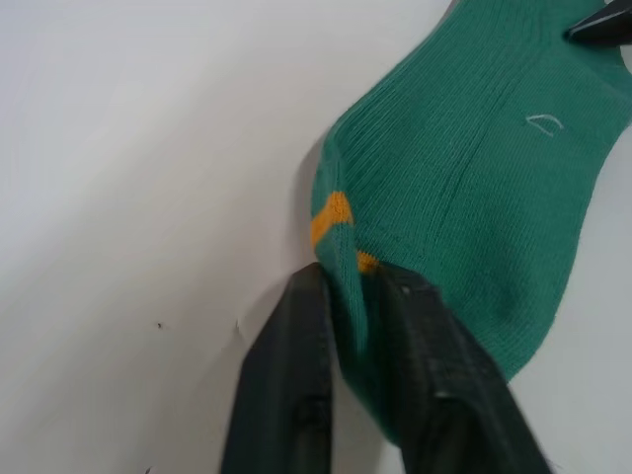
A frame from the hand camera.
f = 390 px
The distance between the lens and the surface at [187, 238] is 0.100m.
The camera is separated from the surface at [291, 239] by 0.104m.
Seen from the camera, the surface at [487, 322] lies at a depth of 0.094m.
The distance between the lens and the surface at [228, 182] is 0.108m.
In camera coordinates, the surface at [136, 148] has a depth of 0.107m.
